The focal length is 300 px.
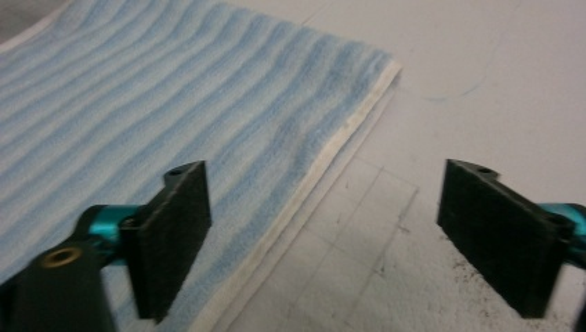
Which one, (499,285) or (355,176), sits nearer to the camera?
(499,285)

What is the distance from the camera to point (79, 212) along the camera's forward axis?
0.144 meters

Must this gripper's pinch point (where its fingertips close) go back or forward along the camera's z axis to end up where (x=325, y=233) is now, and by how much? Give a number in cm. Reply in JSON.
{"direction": "forward", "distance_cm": 2.3}

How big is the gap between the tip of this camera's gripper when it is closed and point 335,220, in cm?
3.4

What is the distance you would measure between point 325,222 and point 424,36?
0.164 metres

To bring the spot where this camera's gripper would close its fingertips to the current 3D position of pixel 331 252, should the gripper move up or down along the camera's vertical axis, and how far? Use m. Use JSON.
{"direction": "down", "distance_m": 0.031}

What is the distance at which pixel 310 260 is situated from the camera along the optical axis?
0.420 feet

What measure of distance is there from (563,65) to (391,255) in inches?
6.94

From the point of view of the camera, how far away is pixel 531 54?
19.8 centimetres

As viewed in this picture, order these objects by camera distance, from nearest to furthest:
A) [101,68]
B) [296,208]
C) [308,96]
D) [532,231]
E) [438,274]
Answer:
1. [532,231]
2. [438,274]
3. [296,208]
4. [308,96]
5. [101,68]

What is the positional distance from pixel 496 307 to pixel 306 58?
0.161m

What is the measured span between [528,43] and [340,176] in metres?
0.172

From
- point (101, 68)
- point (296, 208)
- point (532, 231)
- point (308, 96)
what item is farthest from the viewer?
point (101, 68)

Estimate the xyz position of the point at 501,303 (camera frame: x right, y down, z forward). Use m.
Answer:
(0.080, 0.053, 0.114)

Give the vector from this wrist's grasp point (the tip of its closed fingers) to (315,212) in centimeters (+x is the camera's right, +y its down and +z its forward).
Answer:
(0.2, 1.5, 2.9)

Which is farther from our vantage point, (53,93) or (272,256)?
(53,93)

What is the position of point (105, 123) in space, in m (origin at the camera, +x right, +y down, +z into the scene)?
(-0.112, -0.025, 0.178)

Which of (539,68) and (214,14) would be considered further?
(214,14)

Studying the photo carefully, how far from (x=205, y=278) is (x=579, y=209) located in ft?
0.404

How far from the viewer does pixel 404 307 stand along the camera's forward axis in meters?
0.115

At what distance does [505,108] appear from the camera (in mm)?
172

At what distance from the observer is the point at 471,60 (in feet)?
0.649

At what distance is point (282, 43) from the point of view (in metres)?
0.202

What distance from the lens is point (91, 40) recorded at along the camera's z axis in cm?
23.6

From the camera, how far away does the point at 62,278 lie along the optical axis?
52mm

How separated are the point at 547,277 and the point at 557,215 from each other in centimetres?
1.3

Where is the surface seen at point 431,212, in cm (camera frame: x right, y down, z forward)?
(6.4, 2.1, 13.8)
